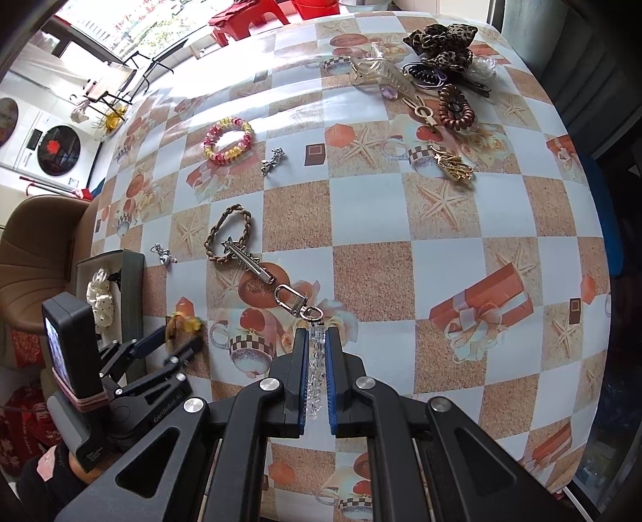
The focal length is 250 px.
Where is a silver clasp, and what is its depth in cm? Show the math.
Pixel: (299, 308)
Opposite edges: (276, 288), (319, 321)
Size in the image = sqrt((319 - 276)**2 + (321 - 288)**2) = 54 px
Physical size ~ 4.8 cm
Depth = focal length * physical size / size in the image = 250 * 4.8 / 54 = 22.2 cm
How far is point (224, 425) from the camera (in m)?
0.060
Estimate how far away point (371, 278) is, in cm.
19.7
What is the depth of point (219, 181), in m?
0.250
